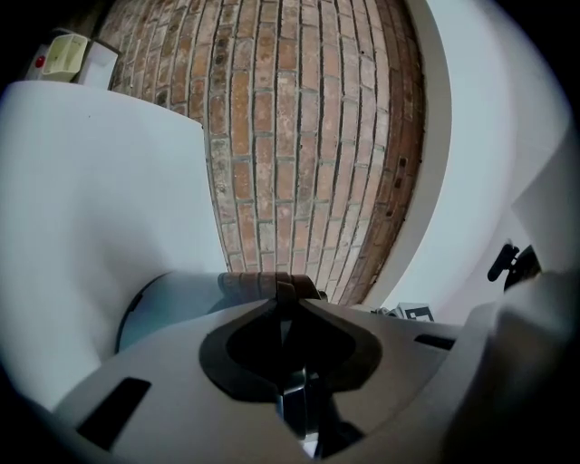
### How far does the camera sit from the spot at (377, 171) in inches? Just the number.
14.4

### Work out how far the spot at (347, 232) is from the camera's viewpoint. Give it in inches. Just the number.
18.0

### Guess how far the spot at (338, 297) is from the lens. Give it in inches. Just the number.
25.3

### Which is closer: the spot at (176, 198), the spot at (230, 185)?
spot at (176, 198)

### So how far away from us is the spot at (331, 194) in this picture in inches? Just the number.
15.3

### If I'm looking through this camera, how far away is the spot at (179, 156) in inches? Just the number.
7.8

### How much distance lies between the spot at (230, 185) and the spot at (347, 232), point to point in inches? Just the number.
15.9

